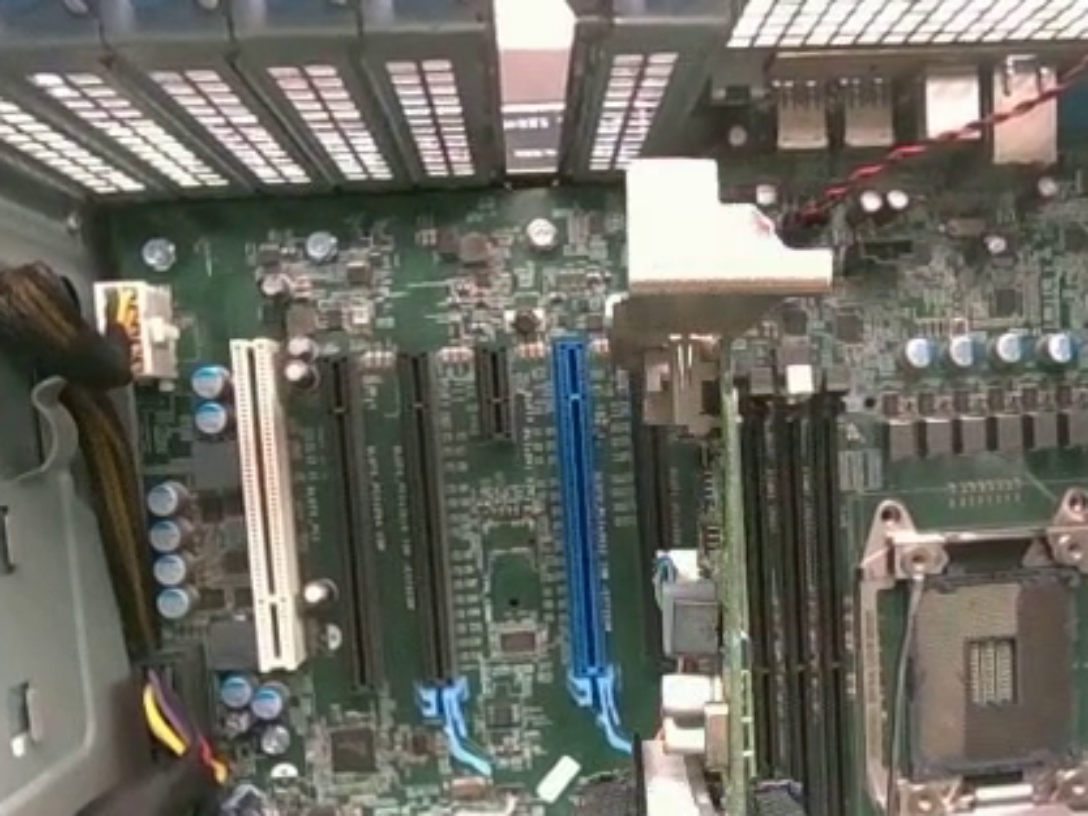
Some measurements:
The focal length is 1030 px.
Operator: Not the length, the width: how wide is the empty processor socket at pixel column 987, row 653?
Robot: 4.8 centimeters.
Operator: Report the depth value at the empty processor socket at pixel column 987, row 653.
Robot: 29.5 centimeters.
